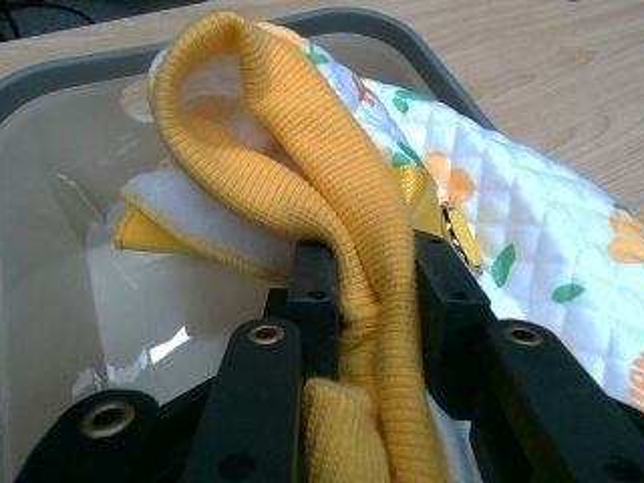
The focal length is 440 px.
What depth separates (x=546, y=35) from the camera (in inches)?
14.23

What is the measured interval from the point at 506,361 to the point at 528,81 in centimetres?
32.8

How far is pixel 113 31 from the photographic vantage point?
1.095ft

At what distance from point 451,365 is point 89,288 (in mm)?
202

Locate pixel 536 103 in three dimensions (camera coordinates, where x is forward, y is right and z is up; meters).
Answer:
(0.316, 0.157, 0.101)

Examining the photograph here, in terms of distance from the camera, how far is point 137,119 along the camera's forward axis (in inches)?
8.40

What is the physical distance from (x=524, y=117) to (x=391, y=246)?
26.8 cm

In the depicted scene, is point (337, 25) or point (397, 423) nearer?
point (397, 423)

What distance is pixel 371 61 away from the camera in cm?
22.6

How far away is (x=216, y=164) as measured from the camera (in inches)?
3.58

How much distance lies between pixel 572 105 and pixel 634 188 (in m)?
0.078

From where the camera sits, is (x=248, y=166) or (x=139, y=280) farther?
(x=139, y=280)

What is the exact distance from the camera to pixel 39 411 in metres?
0.141

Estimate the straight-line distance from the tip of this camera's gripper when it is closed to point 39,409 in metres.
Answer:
0.116

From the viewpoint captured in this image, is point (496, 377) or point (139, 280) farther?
point (139, 280)

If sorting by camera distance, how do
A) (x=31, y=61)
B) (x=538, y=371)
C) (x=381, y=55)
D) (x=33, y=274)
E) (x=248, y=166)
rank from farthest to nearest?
(x=31, y=61) > (x=381, y=55) > (x=33, y=274) > (x=248, y=166) > (x=538, y=371)

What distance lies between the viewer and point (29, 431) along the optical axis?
0.132 metres

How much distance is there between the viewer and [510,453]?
63 mm

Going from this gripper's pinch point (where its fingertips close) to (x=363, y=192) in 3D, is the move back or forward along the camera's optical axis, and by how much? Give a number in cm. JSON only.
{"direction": "back", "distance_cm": 2.0}

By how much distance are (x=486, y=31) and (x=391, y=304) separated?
35.2cm

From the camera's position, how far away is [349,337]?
0.089m

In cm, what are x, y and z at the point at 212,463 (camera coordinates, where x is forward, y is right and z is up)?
(4.8, -1.2, -2.4)

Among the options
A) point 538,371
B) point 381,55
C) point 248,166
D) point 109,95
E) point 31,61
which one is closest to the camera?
point 538,371

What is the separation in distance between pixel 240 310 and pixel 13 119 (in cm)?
12.8

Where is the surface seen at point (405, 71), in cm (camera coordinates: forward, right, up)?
(21.3, 4.1, 8.3)

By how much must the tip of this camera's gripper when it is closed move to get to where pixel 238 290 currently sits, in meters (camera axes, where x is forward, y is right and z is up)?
(0.113, -0.054, -0.018)

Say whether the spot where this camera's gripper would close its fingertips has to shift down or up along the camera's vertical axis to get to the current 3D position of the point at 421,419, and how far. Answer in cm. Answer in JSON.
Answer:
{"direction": "down", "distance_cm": 2.3}
